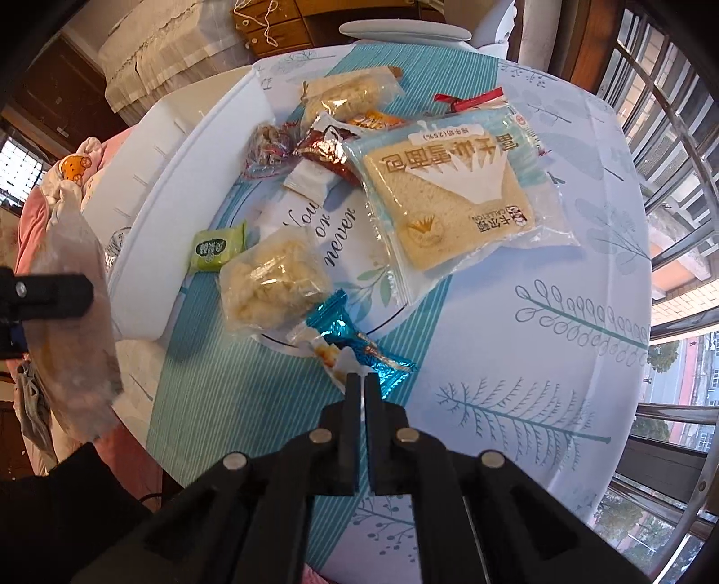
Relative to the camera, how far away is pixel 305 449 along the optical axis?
0.241ft

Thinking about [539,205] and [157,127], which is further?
[157,127]

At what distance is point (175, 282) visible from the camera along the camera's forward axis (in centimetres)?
23.1

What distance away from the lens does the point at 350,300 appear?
0.205 metres

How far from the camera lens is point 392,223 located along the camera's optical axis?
0.180m

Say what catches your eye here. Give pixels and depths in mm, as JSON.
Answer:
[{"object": "pale rice-crisp bag", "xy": [274, 279], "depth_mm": 185}, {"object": "round table", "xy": [517, 360], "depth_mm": 173}, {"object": "blue foil snack packet", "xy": [355, 342], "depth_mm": 183}, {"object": "white sachet", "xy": [310, 180], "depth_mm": 218}, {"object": "large sliced-bread bag", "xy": [450, 193], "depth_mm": 166}, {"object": "green packet", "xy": [218, 247], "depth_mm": 223}]

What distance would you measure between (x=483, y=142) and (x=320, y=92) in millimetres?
217

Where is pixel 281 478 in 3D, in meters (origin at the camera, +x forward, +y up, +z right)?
(0.061, -0.044, -0.021)

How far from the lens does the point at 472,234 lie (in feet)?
0.529

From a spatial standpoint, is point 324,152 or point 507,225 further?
point 324,152

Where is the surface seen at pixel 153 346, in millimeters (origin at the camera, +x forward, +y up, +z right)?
(237, -40, -227)

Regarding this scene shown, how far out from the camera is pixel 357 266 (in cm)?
21.0

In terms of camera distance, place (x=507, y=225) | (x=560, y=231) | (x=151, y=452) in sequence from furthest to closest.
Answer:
1. (x=151, y=452)
2. (x=560, y=231)
3. (x=507, y=225)

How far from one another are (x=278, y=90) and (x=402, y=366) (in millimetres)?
414

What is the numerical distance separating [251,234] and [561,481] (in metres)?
0.346

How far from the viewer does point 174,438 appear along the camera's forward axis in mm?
210

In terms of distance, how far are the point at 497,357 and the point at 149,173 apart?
1.742 ft

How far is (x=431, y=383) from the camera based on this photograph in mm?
182
